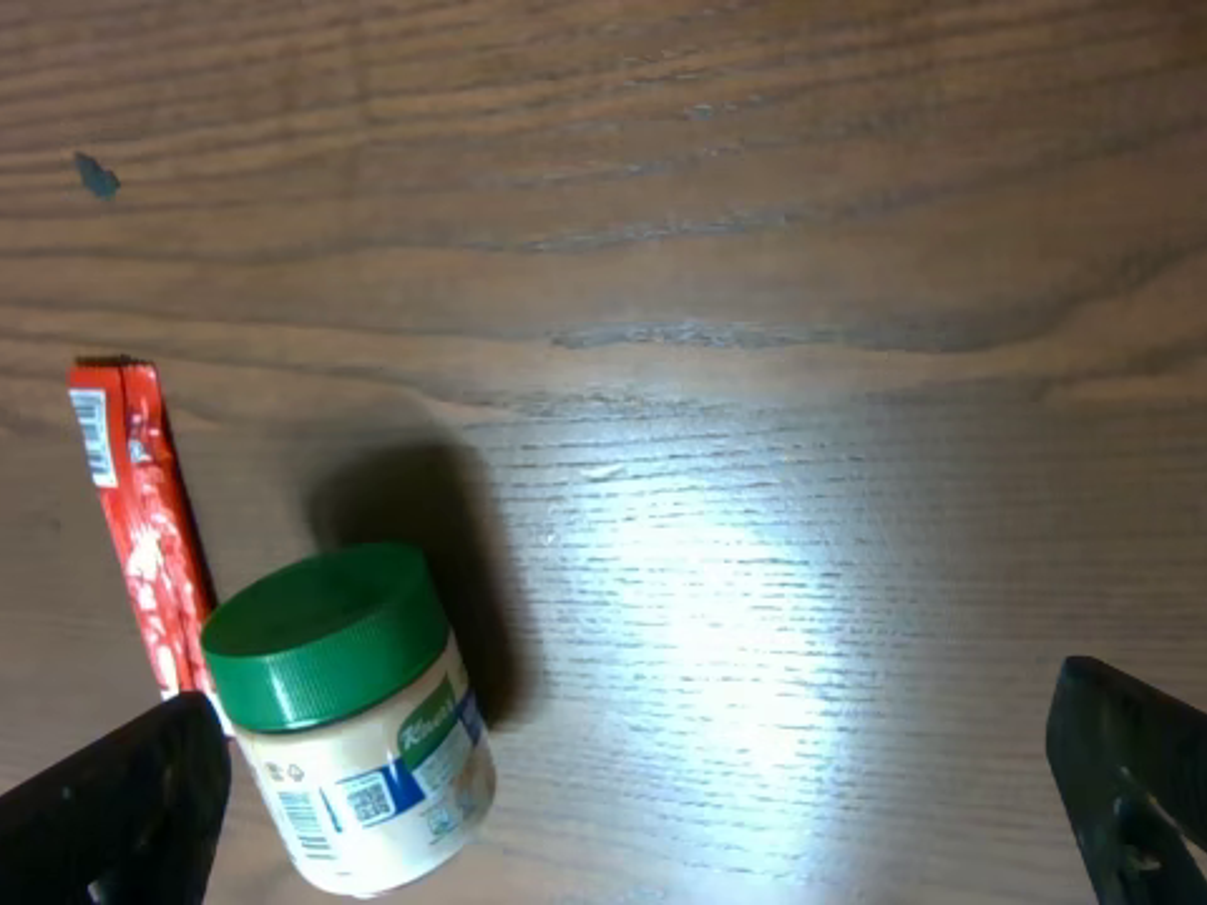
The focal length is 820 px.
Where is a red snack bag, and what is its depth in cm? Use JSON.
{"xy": [116, 403], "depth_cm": 26.8}
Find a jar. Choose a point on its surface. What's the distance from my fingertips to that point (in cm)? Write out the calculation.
Where the fingertips would meet: at (614, 748), depth ≈ 9.5 cm
Jar: at (330, 642), depth ≈ 21.1 cm
Ahead = object depth - fingertip depth = 21.1 - 9.5 = 11.6 cm
Right of the fingertips ≈ -7.4 cm
Down from the fingertips ≈ 1.5 cm
Total distance = √(ahead² + right² + down²) = √(11.6² + (-7.4)² + 1.5²) = 13.8 cm
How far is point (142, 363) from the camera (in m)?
0.264
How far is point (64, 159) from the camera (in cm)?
24.4
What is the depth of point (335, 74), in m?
0.213
